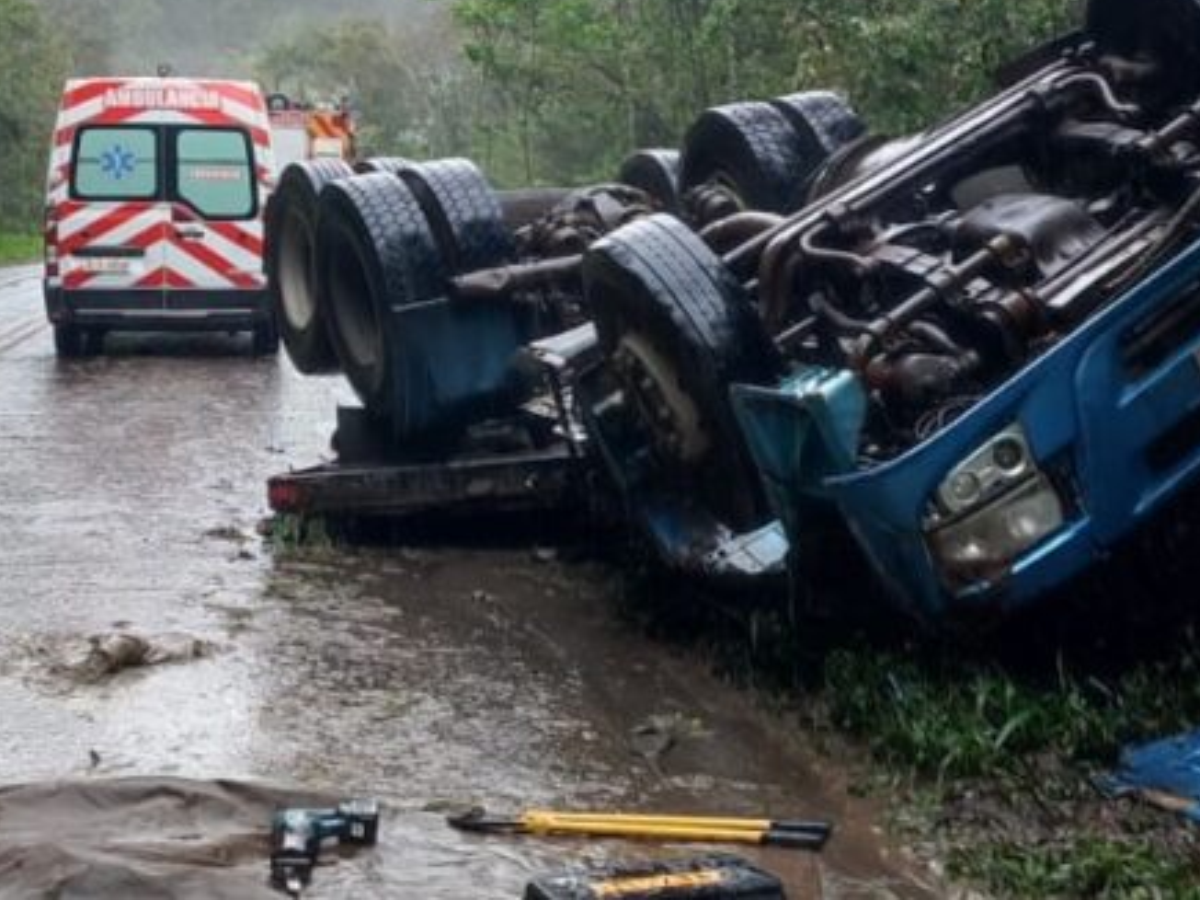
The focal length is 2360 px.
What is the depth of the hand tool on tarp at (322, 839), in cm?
543.0
